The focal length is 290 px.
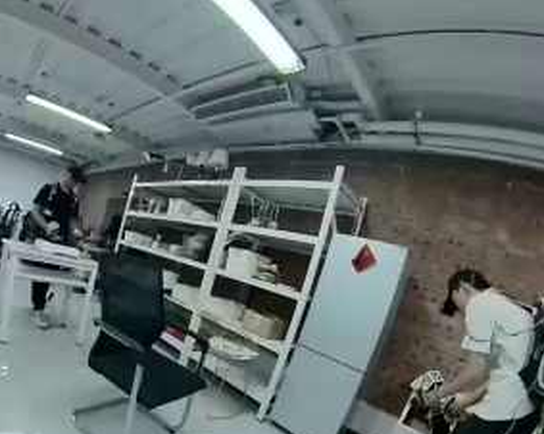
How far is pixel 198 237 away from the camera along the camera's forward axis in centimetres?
296.3

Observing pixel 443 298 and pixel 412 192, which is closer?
pixel 443 298

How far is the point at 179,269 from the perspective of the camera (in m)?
3.519

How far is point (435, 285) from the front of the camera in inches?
89.68

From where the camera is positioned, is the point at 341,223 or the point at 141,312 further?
the point at 341,223

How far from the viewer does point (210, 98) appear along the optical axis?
3.285 metres

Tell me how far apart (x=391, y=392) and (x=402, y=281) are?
3.076 ft

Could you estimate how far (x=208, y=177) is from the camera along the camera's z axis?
3.303 metres

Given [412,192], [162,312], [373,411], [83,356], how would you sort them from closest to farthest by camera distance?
[162,312]
[83,356]
[373,411]
[412,192]

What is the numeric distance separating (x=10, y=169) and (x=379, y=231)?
20.367 feet

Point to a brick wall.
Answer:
(493, 229)

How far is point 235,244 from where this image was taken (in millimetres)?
3162

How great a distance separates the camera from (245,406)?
2029mm

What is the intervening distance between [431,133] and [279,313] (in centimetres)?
204.4

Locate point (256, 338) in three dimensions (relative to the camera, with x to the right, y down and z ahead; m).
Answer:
(-0.087, 0.917, 2.092)

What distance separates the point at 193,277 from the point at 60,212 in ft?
5.591

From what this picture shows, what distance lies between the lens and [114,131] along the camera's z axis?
4391 mm

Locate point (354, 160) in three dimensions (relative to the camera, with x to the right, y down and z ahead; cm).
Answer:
(80.2, -55.8, 298.7)
